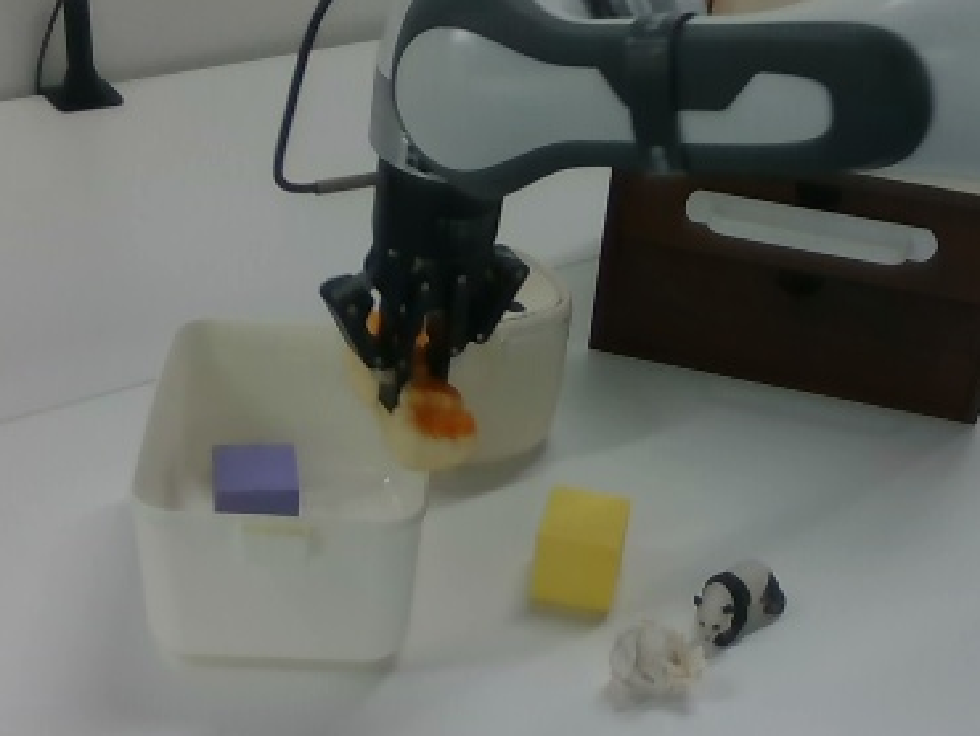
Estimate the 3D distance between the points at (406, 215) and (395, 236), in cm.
1.8
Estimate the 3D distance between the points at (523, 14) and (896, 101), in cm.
17.4
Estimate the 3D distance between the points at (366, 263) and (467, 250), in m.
0.07
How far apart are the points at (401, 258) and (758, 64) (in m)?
0.33
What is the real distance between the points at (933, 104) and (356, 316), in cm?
40.2
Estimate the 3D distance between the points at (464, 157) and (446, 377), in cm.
29.3
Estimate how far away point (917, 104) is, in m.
0.64
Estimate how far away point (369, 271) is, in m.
0.94
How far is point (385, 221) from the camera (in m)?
0.92
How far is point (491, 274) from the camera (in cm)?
99.2
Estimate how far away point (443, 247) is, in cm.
91.6
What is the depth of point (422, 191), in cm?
89.5
